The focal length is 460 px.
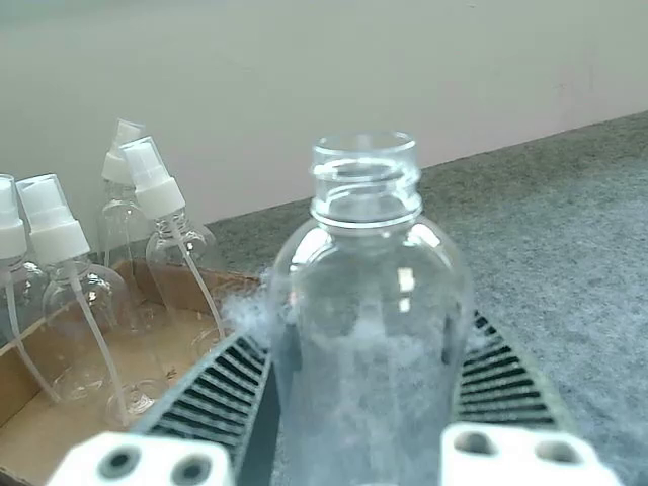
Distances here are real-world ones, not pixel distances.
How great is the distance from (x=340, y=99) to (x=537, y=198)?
0.670 ft

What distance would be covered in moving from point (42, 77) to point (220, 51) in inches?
5.65

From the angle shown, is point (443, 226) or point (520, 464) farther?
point (443, 226)

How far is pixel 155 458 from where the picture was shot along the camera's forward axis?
0.07 m

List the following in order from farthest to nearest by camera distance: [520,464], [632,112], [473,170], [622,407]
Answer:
[632,112]
[473,170]
[622,407]
[520,464]

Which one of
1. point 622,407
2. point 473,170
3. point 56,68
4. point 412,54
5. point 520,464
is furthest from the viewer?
point 473,170

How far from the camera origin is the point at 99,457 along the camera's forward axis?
75 millimetres

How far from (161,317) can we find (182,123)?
0.584 feet

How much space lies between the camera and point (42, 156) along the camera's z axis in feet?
1.30

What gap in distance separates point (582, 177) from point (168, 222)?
0.38 metres

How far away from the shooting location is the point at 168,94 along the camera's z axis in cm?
40.0

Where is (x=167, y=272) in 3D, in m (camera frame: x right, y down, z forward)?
(-0.087, 0.017, 0.257)

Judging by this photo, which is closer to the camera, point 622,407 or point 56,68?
point 622,407

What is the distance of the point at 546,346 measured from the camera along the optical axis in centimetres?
27.1

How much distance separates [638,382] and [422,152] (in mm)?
312

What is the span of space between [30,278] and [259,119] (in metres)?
0.26

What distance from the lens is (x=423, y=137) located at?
48.6 centimetres

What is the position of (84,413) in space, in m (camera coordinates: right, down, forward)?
(-0.144, 0.103, 0.277)

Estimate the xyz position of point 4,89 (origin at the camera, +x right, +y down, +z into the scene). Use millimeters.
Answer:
(-255, -122, 364)

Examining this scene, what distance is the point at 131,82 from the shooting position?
387mm

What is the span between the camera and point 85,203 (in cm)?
42.3

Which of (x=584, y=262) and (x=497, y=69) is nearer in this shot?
(x=584, y=262)

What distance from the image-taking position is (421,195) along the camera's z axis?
45.0cm
